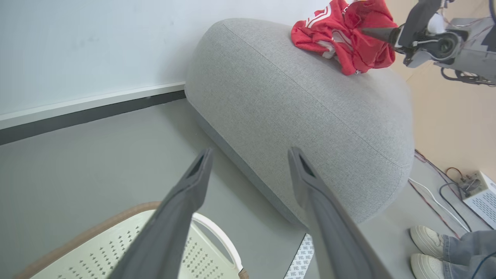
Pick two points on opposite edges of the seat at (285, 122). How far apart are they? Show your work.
Actual size: about 51.4 cm
Endpoints: (185, 79), (409, 175)
Size in pixels = sqrt((409 - 185)^2 + (175 - 79)^2) = 244 px
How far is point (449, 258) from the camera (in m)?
0.57
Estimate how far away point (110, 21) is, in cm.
35.7
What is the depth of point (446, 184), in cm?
101.2
